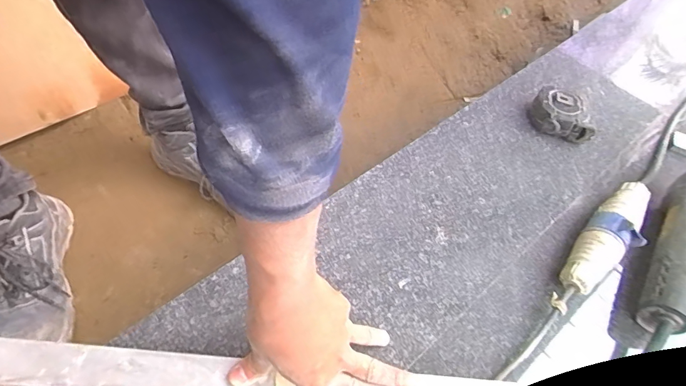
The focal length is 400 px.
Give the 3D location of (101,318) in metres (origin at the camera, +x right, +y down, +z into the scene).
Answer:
(-0.386, 0.199, 0.645)

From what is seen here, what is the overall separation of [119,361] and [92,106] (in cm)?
68.2

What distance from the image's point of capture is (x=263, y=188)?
200 mm

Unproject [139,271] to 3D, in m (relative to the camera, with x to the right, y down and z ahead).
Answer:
(-0.343, 0.132, 0.683)

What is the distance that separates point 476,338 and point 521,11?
116.6 cm

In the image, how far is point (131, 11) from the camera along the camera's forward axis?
48.4 cm

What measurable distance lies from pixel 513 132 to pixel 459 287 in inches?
11.39

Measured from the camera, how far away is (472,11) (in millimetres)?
1266

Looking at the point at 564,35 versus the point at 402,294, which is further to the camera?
the point at 564,35

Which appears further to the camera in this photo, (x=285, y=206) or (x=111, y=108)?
(x=111, y=108)

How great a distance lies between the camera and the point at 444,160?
57.8 cm

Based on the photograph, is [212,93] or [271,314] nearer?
[212,93]

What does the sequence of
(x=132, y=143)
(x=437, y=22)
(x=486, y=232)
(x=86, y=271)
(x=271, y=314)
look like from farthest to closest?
1. (x=437, y=22)
2. (x=132, y=143)
3. (x=86, y=271)
4. (x=486, y=232)
5. (x=271, y=314)

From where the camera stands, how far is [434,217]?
517 mm

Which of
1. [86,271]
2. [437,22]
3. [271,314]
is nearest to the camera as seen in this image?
[271,314]

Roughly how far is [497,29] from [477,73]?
0.734ft

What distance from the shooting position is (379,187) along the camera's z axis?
0.537 m

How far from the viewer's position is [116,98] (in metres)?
0.879

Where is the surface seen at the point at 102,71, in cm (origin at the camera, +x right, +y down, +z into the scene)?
(-49.6, -25.0, 83.3)

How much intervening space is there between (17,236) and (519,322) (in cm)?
67.2

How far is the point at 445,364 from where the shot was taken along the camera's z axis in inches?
17.02

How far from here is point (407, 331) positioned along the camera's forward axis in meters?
0.431

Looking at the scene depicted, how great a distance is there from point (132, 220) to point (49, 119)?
0.300m
